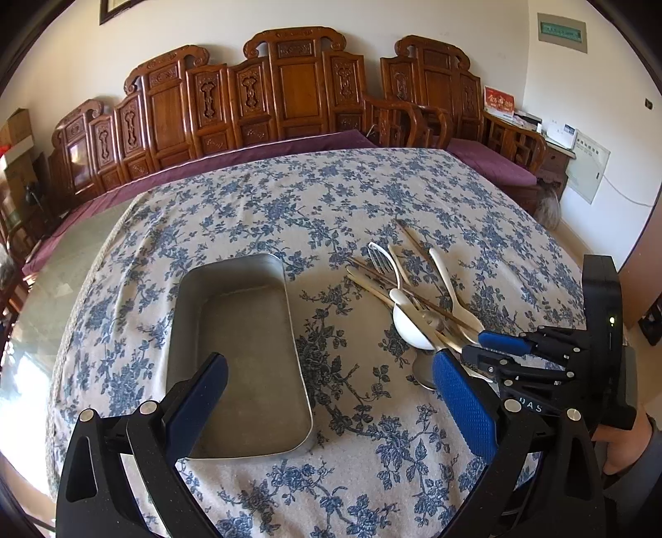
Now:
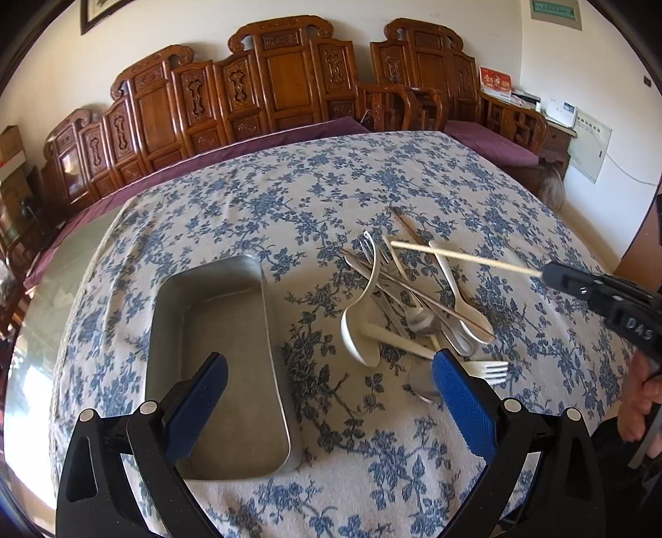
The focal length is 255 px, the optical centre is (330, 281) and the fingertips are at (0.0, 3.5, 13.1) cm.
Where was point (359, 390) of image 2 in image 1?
[368, 379]
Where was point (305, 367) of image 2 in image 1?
[319, 358]
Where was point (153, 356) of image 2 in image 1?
[173, 343]
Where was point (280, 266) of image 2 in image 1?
[294, 267]
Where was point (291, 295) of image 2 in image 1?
[305, 293]
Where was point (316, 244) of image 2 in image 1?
[328, 249]
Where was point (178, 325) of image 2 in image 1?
[196, 316]
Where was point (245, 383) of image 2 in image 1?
[262, 371]
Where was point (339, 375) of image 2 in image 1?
[350, 366]
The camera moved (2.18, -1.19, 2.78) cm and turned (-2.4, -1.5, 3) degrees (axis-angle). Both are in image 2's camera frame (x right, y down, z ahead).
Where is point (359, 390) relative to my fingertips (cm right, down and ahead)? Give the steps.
Match in image 1: (368, 379)
Lens distortion: small
With the camera's turn undone = (368, 379) rotated by (2.4, 1.5, -3) degrees = (379, 365)
Parallax in y = 365 - 390 = -25 px
Pixels from centre = 365 - 281 = 84 px
Depth = (focal length * move down - pixels from centre * move ahead) / parallax = (255 * (-1.19) - 84 * 2.78) / (-25) = (-303.45 - 233.52) / (-25) = -536.97 / (-25) = 21.5 cm
Right of the camera ~ 2.6 cm
Down from the camera ~ 9.8 cm
From the fingertips = (right, down, depth) - fingertips = (2.6, 9.8, 21.5) - (0.0, 3.5, 13.1) = (2.6, 6.3, 8.4) cm
Between the fingers? no
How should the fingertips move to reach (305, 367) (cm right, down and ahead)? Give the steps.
Match in image 1: (319, 358)
Lens distortion: small
With the camera's turn undone = (319, 358) rotated by (2.4, 1.5, -3) degrees = (329, 347)
Parallax in x = 329 - 305 = 24 px
Pixels from centre = 329 - 330 = -1 px
Depth = (focal length * move right - pixels from centre * move ahead) / parallax = (255 * 2.18 - (-1) * 2.78) / 24 = (555.9 - (-2.78)) / 24 = 558.68 / 24 = 23.3 cm
Right of the camera ~ -2.4 cm
Down from the camera ~ 8.2 cm
From the fingertips = (right, down, depth) - fingertips = (-2.4, 8.2, 23.3) - (0.0, 3.5, 13.1) = (-2.4, 4.7, 10.2) cm
Between the fingers? no
